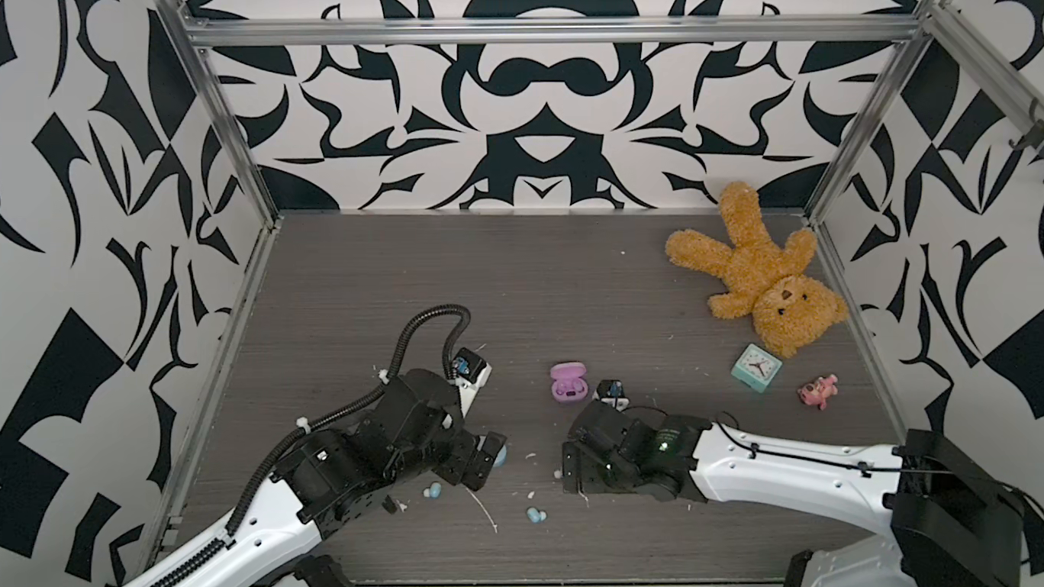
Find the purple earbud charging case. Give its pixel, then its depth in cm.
(568, 377), 98.4 cm
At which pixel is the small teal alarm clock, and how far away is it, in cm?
(756, 367), 98.6 cm
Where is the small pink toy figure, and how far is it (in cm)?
(816, 391), 94.8 cm
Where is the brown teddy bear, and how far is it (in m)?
(793, 309), 0.983 m
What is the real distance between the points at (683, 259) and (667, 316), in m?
0.118
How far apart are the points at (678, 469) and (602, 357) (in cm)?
43.9
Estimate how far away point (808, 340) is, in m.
0.990
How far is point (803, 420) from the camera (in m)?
0.962
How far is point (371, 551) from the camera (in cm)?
82.4
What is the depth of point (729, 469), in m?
0.551
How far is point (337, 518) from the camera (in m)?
0.518
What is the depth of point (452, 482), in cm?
66.3
